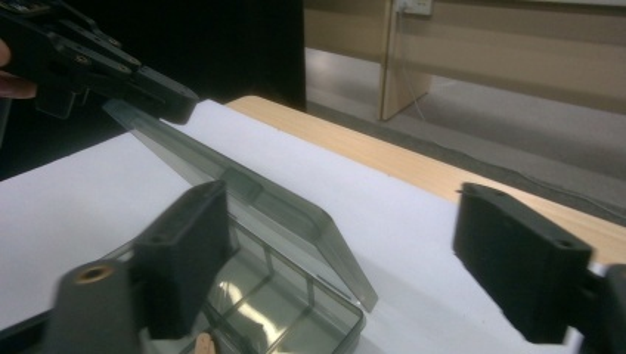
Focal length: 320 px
### How far is the spot at pixel 411,223 located from the spot at pixel 524,267? Measure in millimeters. Tell me briefly.
roughly 268 millimeters

### Say how much deeper the spot at pixel 358,98 sits than the spot at pixel 411,223. Measure in millimeters. Tell me briefly.
1787 millimeters.

### Depth-wise, which is further back, the spot at pixel 524,267 or the spot at pixel 297,304? Tell me briefly.
It would be the spot at pixel 297,304.

### camera distance: the spot at pixel 102,210 less than the spot at pixel 262,58?
yes

### Please determine how far apart the spot at pixel 31,36 and the spot at pixel 102,210 are. Measure in millimeters. Tell me briefly.
My estimate is 259 millimeters.

### What's the camera depth reading for the spot at pixel 31,36? Measure in millimeters. Tell me briefly.
The camera is 162 millimeters from the spot at pixel 31,36.

